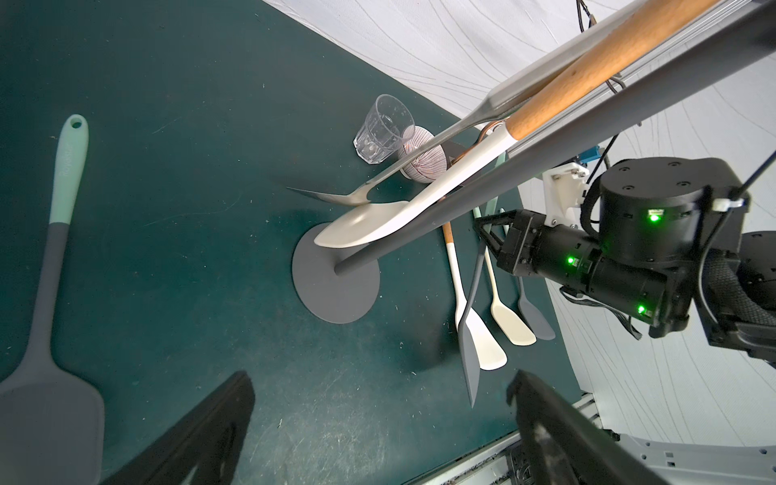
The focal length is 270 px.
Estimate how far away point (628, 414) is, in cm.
64.0
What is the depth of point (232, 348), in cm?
29.0
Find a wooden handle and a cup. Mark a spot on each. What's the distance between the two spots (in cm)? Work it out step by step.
Wooden handle: pixel (661, 17), depth ≈ 11.5 cm
Cup: pixel (386, 130), depth ≈ 43.5 cm
Offset in the image plane ≈ 13.3 cm
Depth offset = 43.5 - 11.5 = 32.0 cm
Distance = sqrt(offset in the image plane^2 + depth offset^2) = sqrt(13.3^2 + 32.0^2) = 34.7 cm
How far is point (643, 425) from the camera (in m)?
0.618
